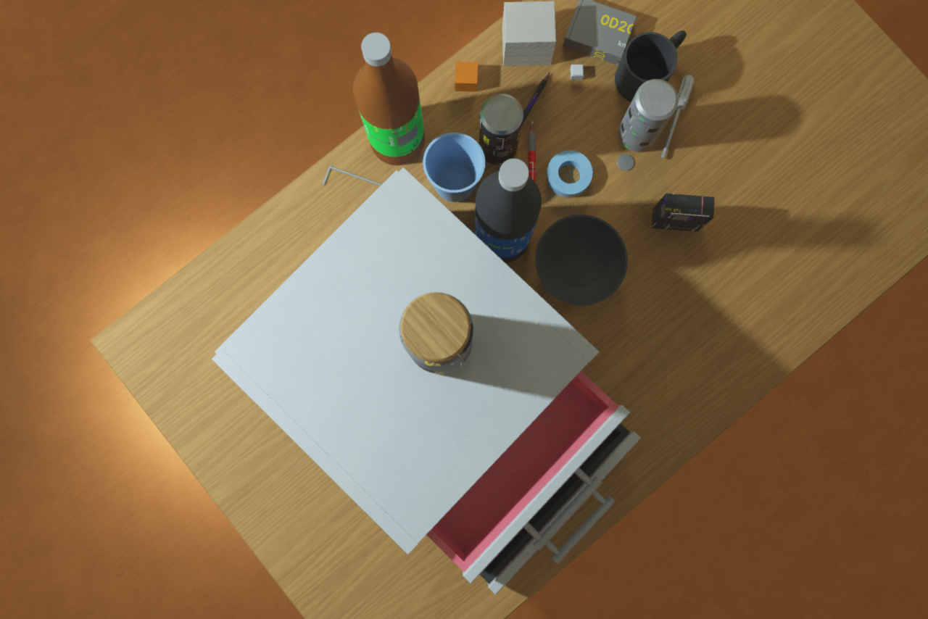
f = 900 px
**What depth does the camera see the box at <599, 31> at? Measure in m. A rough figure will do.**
The box at <599, 31> lies at roughly 1.2 meters from the camera.

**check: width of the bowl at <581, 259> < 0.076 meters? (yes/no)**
no

